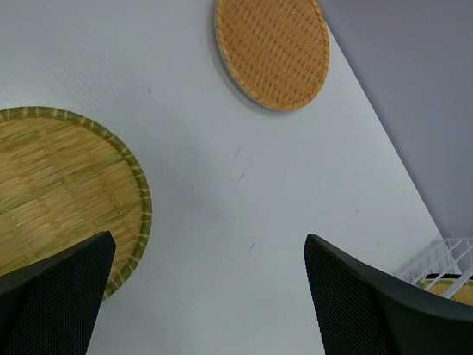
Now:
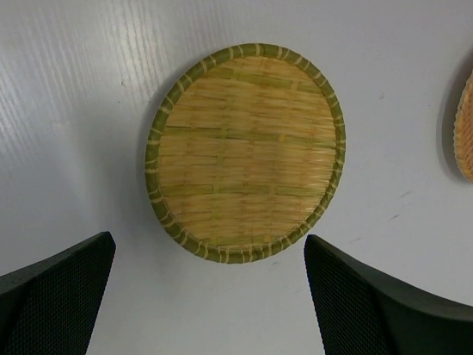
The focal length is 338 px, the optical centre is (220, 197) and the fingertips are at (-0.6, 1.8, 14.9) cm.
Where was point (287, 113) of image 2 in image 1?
[55, 156]
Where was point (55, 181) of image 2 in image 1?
out of view
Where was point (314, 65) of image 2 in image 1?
[45, 107]
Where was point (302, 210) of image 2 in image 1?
[131, 226]
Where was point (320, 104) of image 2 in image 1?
[80, 133]
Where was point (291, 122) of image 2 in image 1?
[66, 161]
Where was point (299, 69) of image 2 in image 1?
[34, 117]
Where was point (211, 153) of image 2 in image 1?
[2, 231]
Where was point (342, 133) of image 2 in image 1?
[119, 144]
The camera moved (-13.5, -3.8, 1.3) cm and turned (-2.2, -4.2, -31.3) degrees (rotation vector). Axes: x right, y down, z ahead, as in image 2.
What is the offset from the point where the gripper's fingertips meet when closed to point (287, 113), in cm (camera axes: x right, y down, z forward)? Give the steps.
In image 1: (55, 156)
Lens distortion: small
With the camera's turn undone = (55, 156) rotated by (2.2, 4.2, 31.3) degrees = (129, 73)
Shift in x = 129 − 287 = -158 px
Pixels from centre = 129 − 220 = -91 px
Depth = (focal length × move right − pixels from centre × move ahead) ÷ shift = (338 × (-13.5) − (-91) × 1.3) ÷ (-158) = (-4563 − (-118.3)) ÷ (-158) = -4444.7 ÷ (-158) = 28.1 cm
Right of the camera = (x − centre x) × depth ÷ focal length = (287 − 220) × 28.1 ÷ 338 = 5.6 cm
Down from the camera = (y − centre y) × depth ÷ focal length = (113 − 197) × 28.1 ÷ 338 = -7.0 cm
From the fingertips = (right, down, depth) − fingertips = (5.6, -7.0, 28.1) − (-0.6, 1.8, 14.9) = (6.2, -8.8, 13.2) cm
Between the fingers? no
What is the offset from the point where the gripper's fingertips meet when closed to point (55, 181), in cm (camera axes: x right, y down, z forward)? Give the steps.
In image 1: out of view, so can't triangulate
Estimated depth ≈ 24.0 cm
Right of the camera = (x − centre x) × depth ÷ focal length = (55 − 220) × 24.0 ÷ 338 = -11.7 cm
Down from the camera = (y − centre y) × depth ÷ focal length = (181 − 197) × 24.0 ÷ 338 = -1.1 cm
From the fingertips = (right, down, depth) − fingertips = (-11.7, -1.1, 24.0) − (-0.6, 1.8, 14.9) = (-11.1, -2.9, 9.1) cm
Between the fingers? no
